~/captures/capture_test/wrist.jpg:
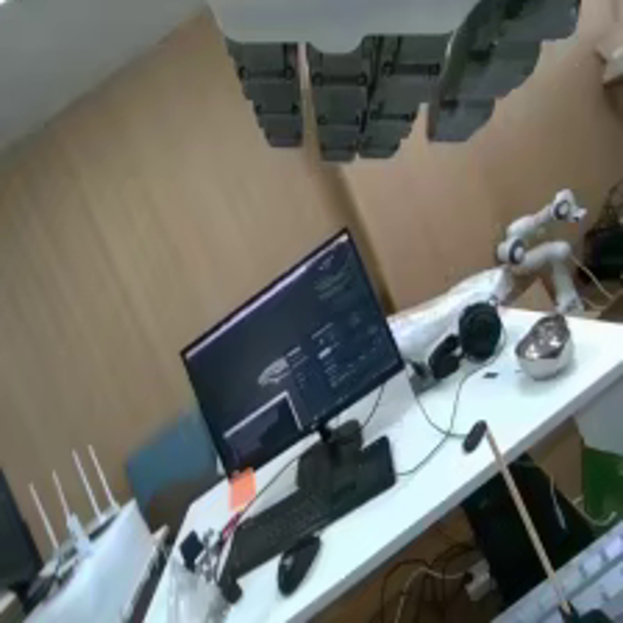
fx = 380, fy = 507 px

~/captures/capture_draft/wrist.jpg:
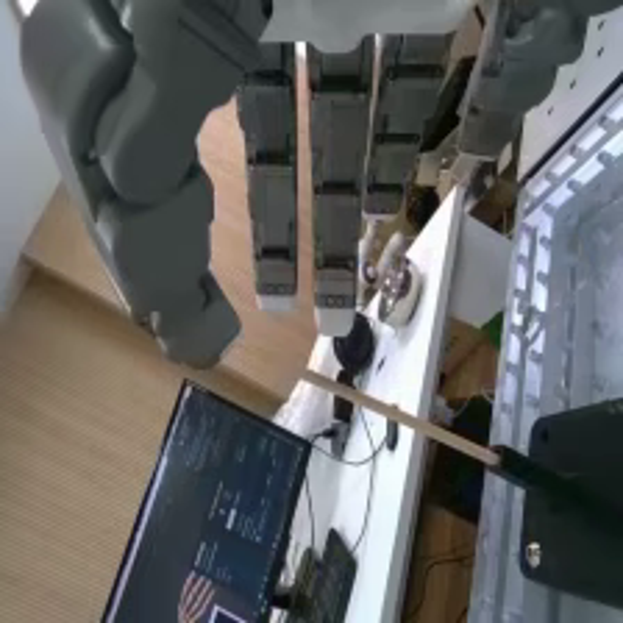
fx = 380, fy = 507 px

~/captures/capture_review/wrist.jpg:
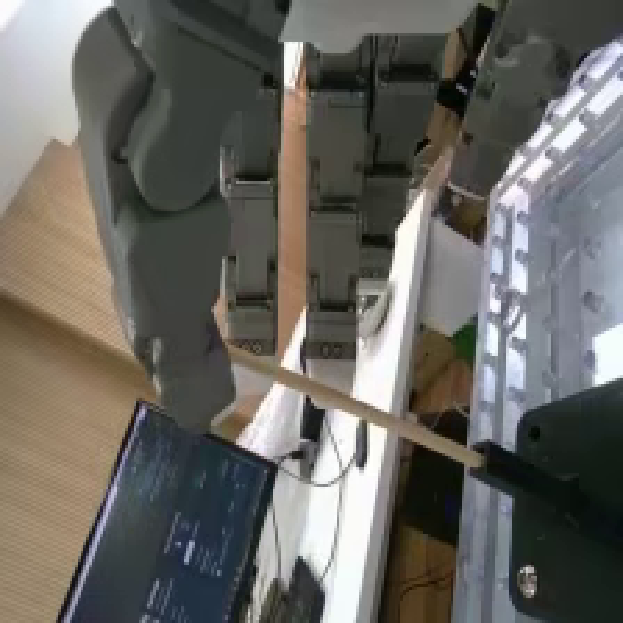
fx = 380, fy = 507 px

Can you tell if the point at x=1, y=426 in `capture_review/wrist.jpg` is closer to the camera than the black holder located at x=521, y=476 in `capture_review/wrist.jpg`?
No
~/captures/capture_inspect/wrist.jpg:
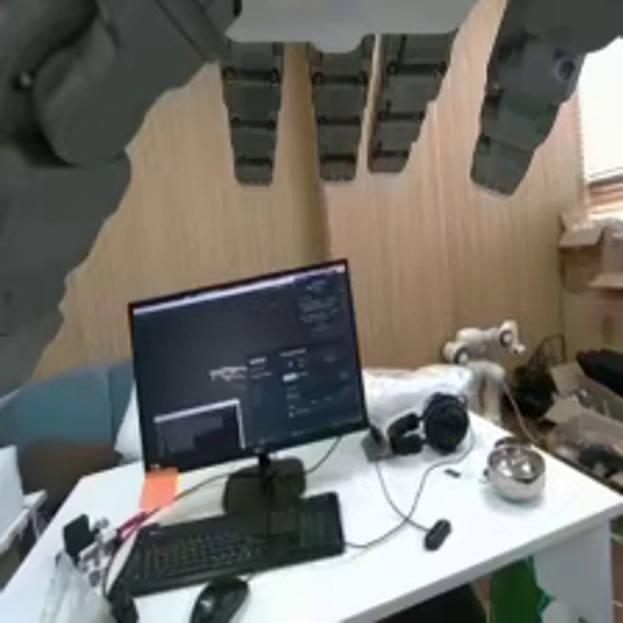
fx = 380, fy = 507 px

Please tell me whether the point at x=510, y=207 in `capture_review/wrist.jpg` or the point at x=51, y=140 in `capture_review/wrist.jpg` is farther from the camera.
The point at x=51, y=140 in `capture_review/wrist.jpg`
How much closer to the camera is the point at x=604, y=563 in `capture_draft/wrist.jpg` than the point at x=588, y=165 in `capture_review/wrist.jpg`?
5 centimeters
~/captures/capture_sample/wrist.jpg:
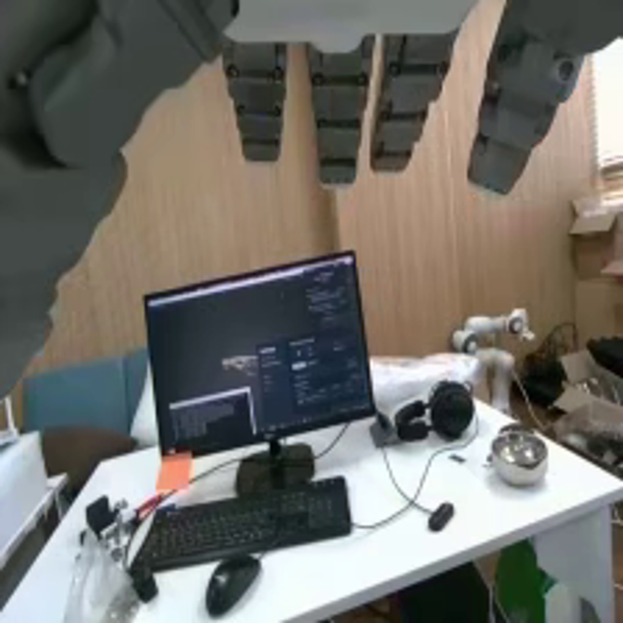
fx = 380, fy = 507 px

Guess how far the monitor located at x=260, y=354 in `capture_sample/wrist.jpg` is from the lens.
96 centimeters
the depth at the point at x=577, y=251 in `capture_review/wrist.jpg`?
21 centimeters
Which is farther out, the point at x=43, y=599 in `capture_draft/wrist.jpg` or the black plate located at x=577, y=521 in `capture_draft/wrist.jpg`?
The point at x=43, y=599 in `capture_draft/wrist.jpg`
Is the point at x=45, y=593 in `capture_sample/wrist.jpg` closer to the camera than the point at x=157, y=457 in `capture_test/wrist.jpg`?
Yes
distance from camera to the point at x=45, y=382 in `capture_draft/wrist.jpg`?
237 centimeters
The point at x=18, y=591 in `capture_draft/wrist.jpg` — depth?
211 centimeters
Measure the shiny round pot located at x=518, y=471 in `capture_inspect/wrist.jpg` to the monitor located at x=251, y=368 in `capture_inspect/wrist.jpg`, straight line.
61 centimeters
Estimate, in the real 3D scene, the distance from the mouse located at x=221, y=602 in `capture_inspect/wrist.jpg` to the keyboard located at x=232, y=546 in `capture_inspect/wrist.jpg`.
15 centimeters
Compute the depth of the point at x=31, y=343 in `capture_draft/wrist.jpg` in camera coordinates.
240 centimeters
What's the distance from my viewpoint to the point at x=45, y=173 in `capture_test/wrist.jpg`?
263 centimeters
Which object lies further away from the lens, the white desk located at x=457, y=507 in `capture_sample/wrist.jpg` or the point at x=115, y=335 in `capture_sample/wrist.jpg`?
The point at x=115, y=335 in `capture_sample/wrist.jpg`
